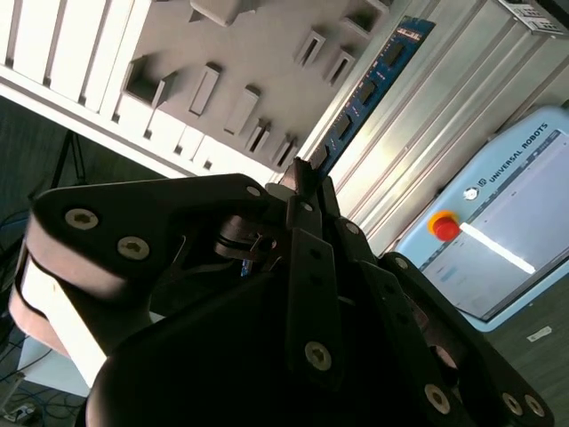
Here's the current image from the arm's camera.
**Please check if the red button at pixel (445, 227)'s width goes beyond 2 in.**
No

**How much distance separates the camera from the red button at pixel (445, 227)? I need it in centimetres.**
42.1 cm

